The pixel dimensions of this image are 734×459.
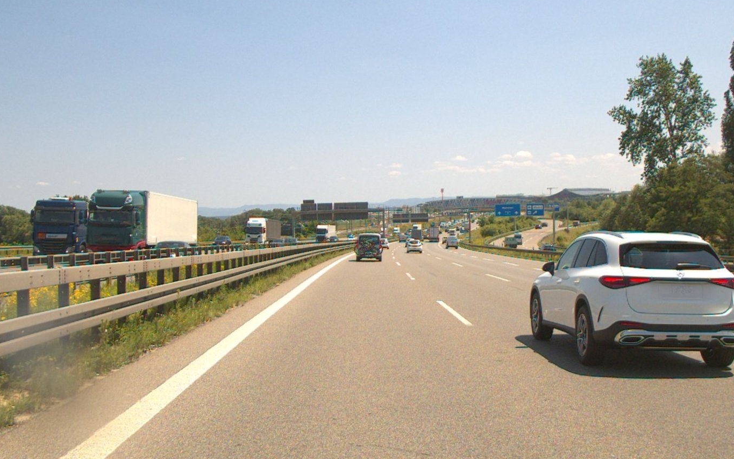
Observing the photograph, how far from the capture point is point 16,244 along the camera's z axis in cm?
7869

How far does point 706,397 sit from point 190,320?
8.81 m

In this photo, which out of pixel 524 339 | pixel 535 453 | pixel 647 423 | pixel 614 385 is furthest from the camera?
pixel 524 339

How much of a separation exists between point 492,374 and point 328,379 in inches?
76.1

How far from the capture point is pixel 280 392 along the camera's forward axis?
867 cm

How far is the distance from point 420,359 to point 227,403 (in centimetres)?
372

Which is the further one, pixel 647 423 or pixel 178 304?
pixel 178 304

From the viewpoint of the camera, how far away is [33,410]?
7.58m

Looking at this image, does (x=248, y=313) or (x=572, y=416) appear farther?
(x=248, y=313)

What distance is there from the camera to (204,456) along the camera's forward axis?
608 cm

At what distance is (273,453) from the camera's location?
623cm

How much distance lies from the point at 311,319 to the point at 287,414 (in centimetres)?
901

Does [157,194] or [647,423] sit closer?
[647,423]

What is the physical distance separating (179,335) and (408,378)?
16.6 feet

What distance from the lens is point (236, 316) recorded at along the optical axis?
55.3ft

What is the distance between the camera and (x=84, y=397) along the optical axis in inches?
326

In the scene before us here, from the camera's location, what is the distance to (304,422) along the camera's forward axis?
729cm

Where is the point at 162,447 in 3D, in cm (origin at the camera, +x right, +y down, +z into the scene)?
(-151, 153, 638)

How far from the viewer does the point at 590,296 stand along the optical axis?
10882 millimetres

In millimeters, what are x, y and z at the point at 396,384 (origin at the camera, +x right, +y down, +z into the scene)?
(316, 1575, 9253)

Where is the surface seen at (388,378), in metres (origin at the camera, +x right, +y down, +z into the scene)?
(0.24, 1.58, 9.66)

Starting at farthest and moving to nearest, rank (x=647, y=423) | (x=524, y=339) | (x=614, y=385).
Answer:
(x=524, y=339)
(x=614, y=385)
(x=647, y=423)

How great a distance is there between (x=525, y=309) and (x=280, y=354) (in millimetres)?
9028
